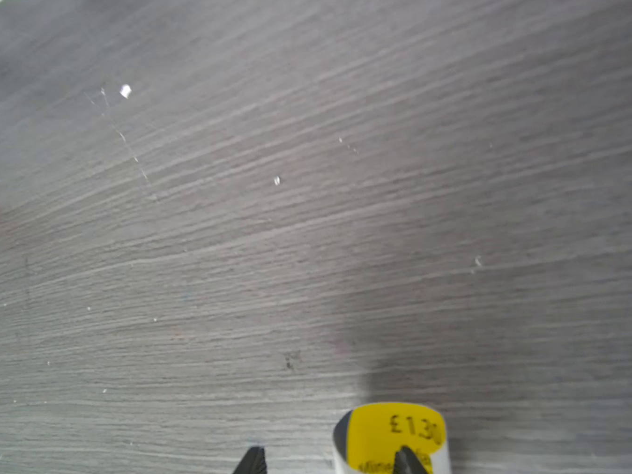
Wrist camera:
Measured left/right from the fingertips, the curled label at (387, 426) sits 1.6 centimetres right.
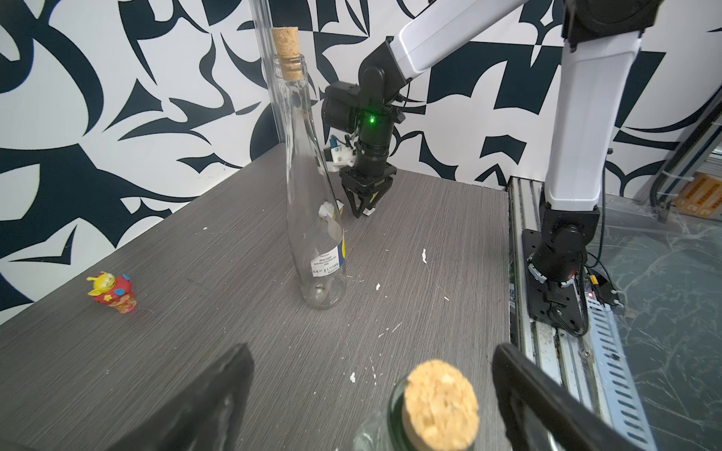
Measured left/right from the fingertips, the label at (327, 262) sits 5.3 centimetres left.
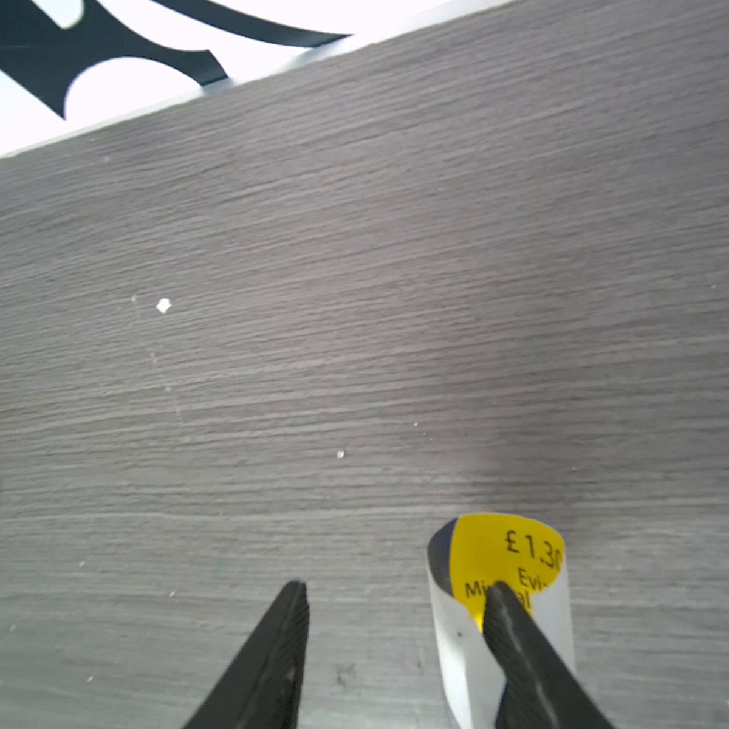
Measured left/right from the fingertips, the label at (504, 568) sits 2.3 centimetres right.
